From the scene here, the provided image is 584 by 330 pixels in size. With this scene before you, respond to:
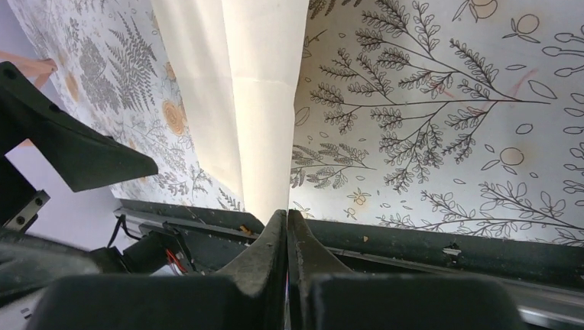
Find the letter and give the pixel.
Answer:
[261,101]

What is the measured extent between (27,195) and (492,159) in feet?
0.977

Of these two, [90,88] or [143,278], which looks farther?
[90,88]

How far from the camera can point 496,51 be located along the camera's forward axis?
135 mm

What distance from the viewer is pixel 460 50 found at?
144 millimetres

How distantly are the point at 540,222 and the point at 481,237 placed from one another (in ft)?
0.108

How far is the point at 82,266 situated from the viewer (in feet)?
0.538

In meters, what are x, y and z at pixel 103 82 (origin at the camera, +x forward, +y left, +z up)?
(0.464, 0.266, 0.117)

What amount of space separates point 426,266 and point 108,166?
237 millimetres

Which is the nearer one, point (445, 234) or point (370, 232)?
point (445, 234)

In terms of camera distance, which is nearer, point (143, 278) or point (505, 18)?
point (143, 278)

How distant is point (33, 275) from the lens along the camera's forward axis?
162mm

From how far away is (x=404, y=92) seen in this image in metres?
0.169

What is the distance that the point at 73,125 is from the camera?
229mm

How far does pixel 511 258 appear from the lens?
173 millimetres

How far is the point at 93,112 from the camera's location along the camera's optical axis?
56.1 centimetres

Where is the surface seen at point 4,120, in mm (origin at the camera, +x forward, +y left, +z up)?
(220, 194, 30)

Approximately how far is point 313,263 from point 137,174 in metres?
0.203
